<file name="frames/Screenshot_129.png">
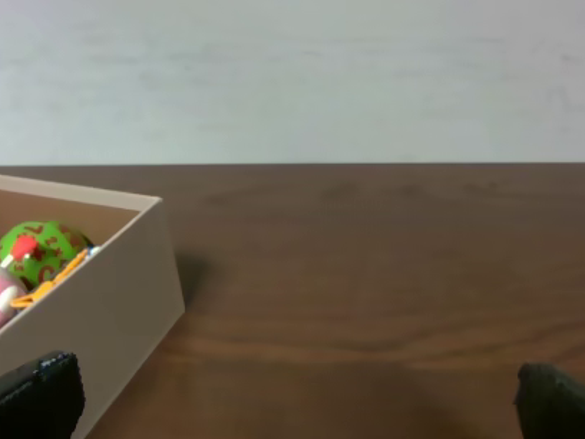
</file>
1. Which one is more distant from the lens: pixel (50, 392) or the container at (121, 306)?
the container at (121, 306)
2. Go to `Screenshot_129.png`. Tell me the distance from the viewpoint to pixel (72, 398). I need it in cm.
approximately 9.6 centimeters
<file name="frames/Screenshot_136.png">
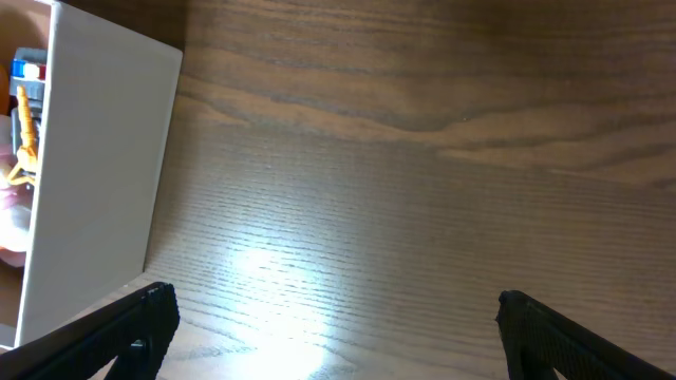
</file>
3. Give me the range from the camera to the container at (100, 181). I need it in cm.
approximately 20.1 centimeters
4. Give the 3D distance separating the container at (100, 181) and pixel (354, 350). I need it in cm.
approximately 22.0 centimeters
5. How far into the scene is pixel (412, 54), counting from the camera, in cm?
approximately 23.8 centimeters
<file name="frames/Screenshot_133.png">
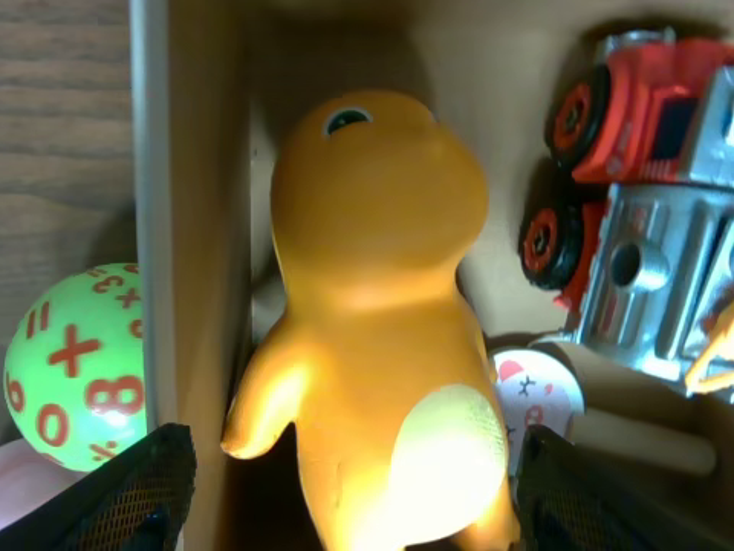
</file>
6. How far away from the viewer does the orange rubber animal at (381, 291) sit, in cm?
approximately 12.4 centimeters
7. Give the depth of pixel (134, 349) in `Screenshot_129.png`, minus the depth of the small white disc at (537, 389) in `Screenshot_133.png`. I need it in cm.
11.8 centimeters
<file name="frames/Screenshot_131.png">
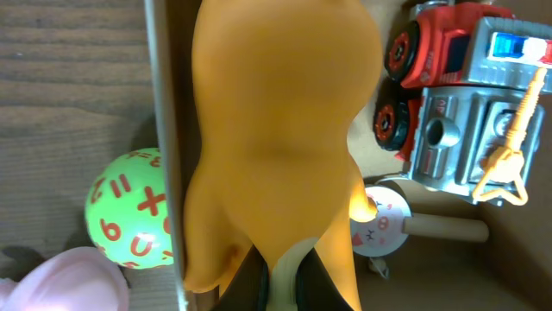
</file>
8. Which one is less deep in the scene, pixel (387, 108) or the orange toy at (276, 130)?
the orange toy at (276, 130)
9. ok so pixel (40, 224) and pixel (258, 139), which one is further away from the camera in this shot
pixel (40, 224)
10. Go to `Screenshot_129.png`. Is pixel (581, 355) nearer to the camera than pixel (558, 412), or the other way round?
pixel (558, 412)
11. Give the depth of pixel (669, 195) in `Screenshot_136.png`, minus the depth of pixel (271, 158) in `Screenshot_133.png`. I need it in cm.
5.0 centimeters
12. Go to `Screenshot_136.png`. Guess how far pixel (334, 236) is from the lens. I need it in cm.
approximately 26.5 centimeters
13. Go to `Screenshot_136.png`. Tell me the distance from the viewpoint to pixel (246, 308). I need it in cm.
approximately 28.2 centimeters
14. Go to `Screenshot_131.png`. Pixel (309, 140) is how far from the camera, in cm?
approximately 8.1 centimeters
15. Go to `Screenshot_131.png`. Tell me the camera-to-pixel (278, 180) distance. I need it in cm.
approximately 7.8 centimeters
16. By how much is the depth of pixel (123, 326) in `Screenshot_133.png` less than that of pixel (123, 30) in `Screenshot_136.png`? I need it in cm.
5.5 centimeters
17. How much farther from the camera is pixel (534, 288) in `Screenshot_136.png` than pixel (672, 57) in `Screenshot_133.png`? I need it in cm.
11.7 centimeters
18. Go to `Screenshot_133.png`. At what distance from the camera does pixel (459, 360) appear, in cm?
approximately 12.8 centimeters
